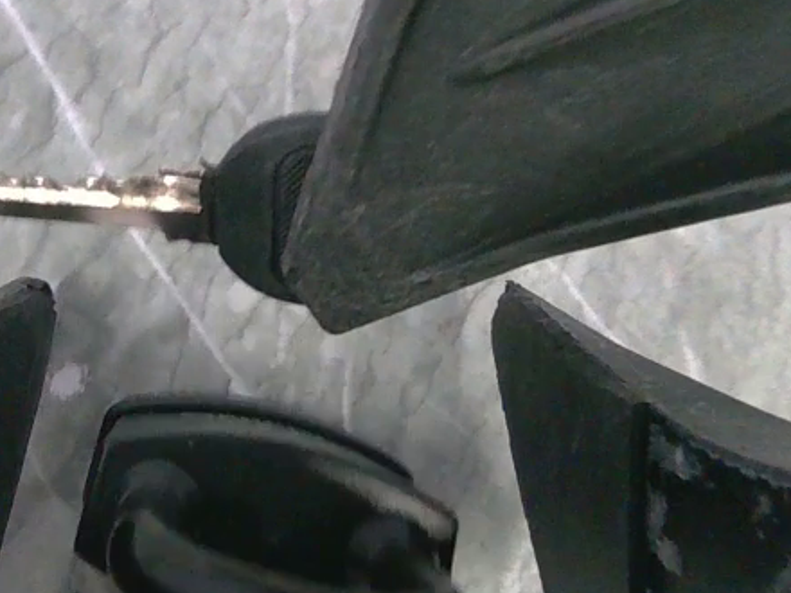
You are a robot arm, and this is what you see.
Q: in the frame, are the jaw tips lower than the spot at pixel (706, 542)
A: no
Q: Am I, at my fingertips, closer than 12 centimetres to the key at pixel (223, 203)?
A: yes
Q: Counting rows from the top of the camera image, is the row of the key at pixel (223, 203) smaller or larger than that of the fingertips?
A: smaller
